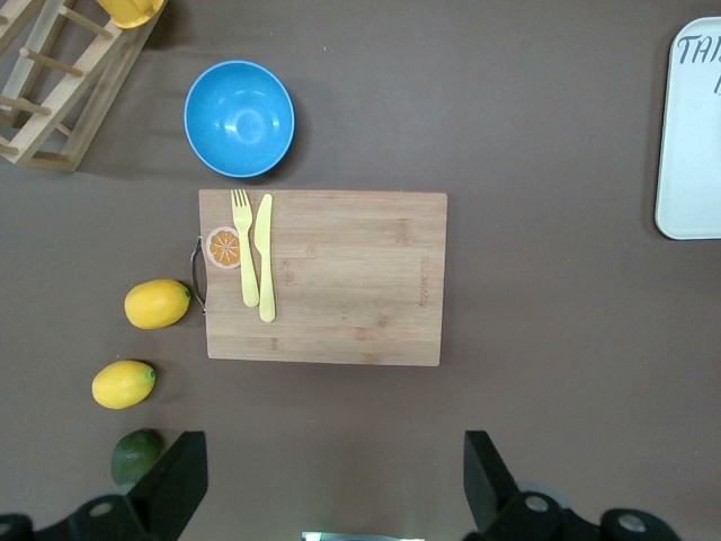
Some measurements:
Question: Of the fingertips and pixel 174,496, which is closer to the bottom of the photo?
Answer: Pixel 174,496

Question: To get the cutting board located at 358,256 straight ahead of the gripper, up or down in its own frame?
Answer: up

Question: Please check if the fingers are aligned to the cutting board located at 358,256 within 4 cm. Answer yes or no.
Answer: No

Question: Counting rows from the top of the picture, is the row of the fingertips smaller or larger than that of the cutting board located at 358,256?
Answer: Larger

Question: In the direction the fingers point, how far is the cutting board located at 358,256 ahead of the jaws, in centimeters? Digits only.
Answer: 42.3

